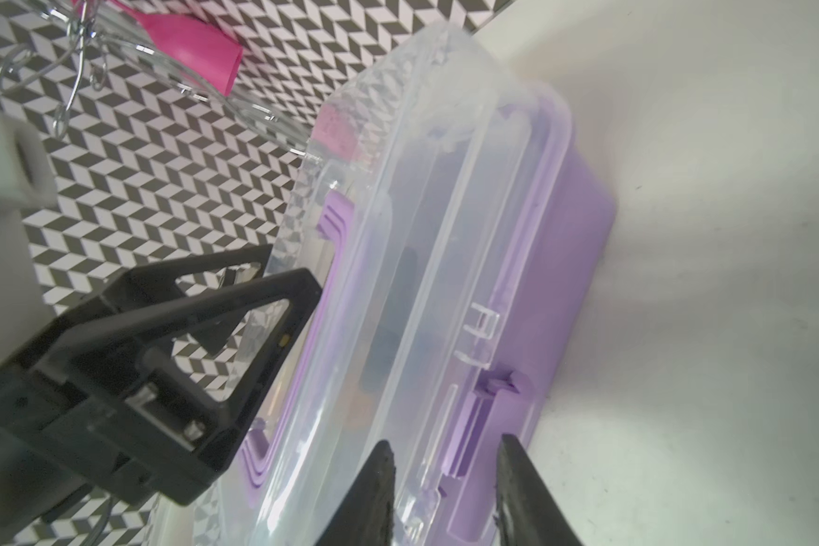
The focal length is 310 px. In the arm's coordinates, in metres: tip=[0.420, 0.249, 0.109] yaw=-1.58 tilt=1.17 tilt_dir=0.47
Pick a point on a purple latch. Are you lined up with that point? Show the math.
Purple latch: at (483, 422)
Spot straight below the gripper: (568, 454)
Offset right in the picture ≈ -0.007 m
Offset up in the picture ≈ 0.010 m
Picture right, in the arm's axes = (cos(yaw), sin(yaw)) = (cos(-1.58), sin(-1.58)) = (-0.009, -1.000)
Picture up, in the arm's axes = (-sin(yaw), cos(yaw)) = (1.000, -0.009)
Move = offset right × picture right + offset up × picture up = -0.007 × (-0.009, -1.000) + 0.010 × (1.000, -0.009) = (0.010, 0.007) m
Target = tip + move = (0.420, 0.249) + (0.010, 0.007) = (0.430, 0.256) m
Length of the move = √(0.010² + 0.007²) = 0.012 m
Lined up (within 0.02 m)? 0.012 < 0.02, so yes
